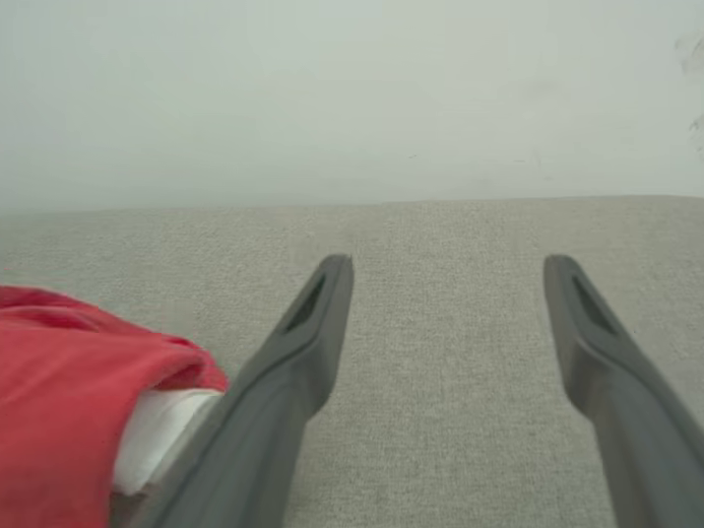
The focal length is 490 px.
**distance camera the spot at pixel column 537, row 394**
25.8 cm, roughly.

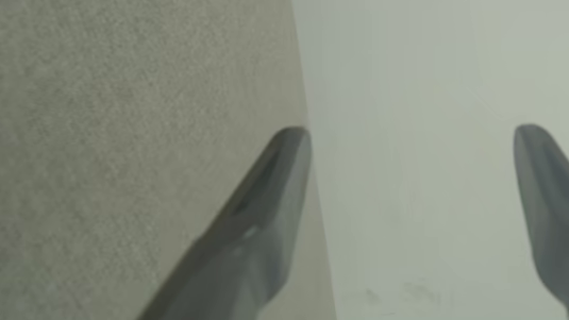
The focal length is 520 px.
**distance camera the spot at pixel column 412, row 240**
84.9 cm, roughly.

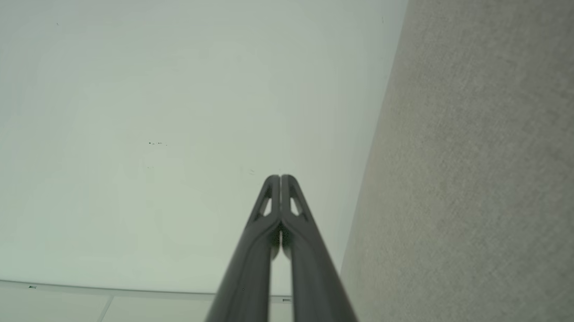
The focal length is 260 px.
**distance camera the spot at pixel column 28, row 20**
49.7 cm, roughly.

